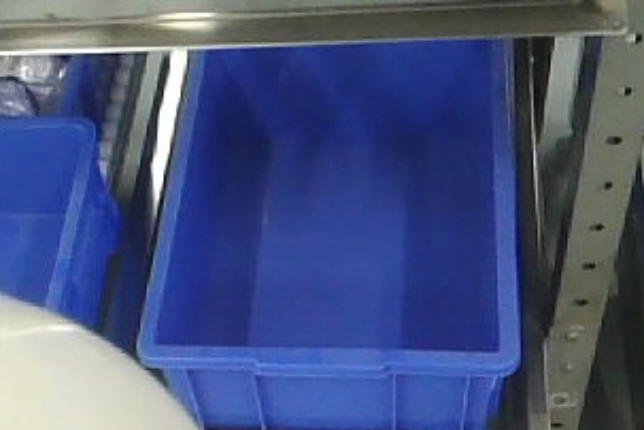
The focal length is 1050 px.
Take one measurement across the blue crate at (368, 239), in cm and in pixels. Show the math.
Real size: about 33.4 cm
Opposite edges: (160, 239), (515, 239)
Apparent size = 515 - 160 = 355 px
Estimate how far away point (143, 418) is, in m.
0.12
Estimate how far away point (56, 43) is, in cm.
75.8
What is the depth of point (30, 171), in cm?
121.8
